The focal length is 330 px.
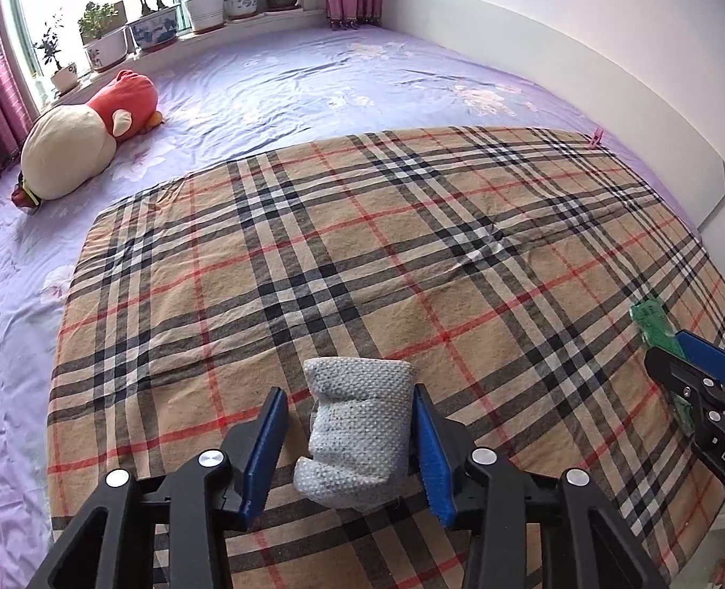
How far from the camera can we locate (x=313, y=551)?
0.292 ft

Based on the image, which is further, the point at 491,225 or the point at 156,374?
the point at 491,225

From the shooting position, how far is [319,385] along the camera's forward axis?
109 mm

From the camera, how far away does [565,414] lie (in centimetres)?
12.0

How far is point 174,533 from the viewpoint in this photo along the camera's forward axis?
0.043 metres

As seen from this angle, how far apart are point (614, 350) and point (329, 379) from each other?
0.153 metres

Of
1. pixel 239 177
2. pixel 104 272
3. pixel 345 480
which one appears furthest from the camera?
pixel 239 177

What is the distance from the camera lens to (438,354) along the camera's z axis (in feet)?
0.455

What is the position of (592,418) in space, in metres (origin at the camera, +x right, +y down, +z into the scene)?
(0.109, 0.056, 0.117)

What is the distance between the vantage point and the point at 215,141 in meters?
0.694

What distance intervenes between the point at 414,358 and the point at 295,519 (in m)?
0.082

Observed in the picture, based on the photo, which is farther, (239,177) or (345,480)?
(239,177)

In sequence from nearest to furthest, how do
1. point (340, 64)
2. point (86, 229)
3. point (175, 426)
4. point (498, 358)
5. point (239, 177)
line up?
point (175, 426) < point (498, 358) < point (239, 177) < point (86, 229) < point (340, 64)

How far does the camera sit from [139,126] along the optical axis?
2.354 ft

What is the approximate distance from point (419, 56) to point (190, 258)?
1.435 meters

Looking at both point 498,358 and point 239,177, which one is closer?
point 498,358

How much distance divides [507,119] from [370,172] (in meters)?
0.869

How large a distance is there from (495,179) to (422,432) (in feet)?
0.661

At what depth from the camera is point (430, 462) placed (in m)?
0.083

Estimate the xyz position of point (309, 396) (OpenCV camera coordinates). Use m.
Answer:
(-0.021, 0.041, 0.126)

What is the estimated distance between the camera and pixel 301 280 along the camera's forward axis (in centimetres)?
16.2

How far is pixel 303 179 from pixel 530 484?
0.713 feet

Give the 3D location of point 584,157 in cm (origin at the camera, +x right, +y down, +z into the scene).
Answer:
(24.3, -15.3, 27.5)
